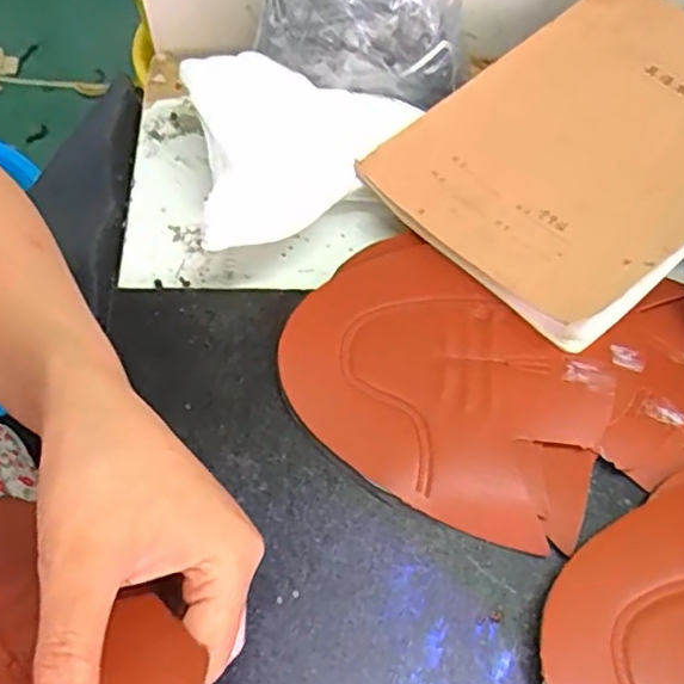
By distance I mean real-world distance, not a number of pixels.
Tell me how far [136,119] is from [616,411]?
393 millimetres

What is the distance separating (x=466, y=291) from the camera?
39.2 cm

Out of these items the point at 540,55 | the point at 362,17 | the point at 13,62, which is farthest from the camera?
the point at 13,62

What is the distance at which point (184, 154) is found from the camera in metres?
0.490

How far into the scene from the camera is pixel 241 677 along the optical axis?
0.935ft

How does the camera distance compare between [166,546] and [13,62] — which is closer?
[166,546]

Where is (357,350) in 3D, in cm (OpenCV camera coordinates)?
(1.0, 0.6, 37.3)

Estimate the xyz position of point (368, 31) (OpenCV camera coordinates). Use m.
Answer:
(0.018, -0.189, 0.432)

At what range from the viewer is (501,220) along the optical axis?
403mm

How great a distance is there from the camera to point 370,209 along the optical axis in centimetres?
45.8

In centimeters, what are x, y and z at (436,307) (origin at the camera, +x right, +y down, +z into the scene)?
(5.5, -1.9, 38.6)

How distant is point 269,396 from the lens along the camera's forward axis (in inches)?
14.30

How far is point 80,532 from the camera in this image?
210 millimetres

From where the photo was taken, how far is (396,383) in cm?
35.9

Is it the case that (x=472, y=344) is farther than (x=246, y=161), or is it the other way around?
(x=246, y=161)

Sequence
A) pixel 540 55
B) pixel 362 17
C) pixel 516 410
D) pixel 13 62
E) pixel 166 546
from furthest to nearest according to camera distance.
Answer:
pixel 13 62
pixel 540 55
pixel 362 17
pixel 516 410
pixel 166 546

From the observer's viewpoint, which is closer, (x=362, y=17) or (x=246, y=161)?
(x=362, y=17)

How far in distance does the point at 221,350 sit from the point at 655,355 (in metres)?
0.250

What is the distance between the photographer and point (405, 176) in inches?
16.87

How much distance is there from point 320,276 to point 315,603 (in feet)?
0.688

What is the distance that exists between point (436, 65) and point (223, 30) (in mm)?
176

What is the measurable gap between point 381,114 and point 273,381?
8.87 inches

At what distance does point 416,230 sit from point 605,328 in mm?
128
